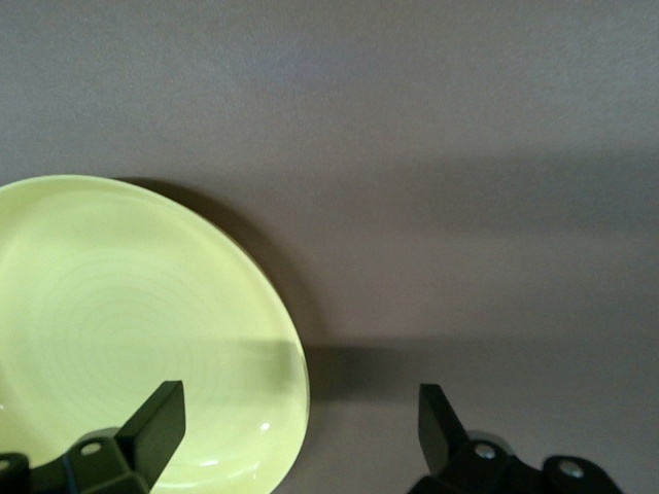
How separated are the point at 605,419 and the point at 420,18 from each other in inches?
7.52

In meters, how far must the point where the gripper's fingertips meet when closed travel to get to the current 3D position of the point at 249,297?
0.05

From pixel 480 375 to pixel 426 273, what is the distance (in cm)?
5.6

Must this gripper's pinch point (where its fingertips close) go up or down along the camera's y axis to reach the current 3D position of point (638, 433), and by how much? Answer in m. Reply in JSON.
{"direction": "down", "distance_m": 0.025}

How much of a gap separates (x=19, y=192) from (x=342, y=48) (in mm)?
144

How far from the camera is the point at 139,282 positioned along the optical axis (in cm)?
18.3

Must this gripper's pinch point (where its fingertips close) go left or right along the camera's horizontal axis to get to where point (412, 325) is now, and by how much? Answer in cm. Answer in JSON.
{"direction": "right", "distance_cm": 4.7}

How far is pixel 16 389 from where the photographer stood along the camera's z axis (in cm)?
20.9

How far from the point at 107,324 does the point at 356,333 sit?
0.12 metres

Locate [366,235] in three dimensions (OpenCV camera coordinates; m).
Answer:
(0.014, -0.006, 0.168)

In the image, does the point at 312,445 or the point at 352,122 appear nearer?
the point at 352,122

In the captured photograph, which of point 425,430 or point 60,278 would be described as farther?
point 60,278

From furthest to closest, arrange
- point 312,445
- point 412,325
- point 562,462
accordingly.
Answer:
point 312,445
point 412,325
point 562,462

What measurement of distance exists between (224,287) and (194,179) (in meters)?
0.05

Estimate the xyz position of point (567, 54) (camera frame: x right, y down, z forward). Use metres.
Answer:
(0.085, -0.070, 0.142)

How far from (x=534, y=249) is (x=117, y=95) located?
183 millimetres

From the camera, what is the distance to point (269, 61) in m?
0.15

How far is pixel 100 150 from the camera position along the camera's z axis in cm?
17.0

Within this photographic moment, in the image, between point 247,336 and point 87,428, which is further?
point 87,428

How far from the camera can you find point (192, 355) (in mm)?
191

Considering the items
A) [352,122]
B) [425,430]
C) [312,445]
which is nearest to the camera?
[425,430]

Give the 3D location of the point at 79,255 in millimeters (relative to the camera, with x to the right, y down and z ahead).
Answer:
(-117, 3, 183)

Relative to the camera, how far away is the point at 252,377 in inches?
7.48

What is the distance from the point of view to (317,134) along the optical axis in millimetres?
159

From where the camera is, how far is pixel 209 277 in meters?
0.18

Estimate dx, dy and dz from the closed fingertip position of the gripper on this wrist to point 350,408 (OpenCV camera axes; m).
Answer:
(0.020, 0.018, 0.030)

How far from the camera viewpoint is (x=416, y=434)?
0.19m
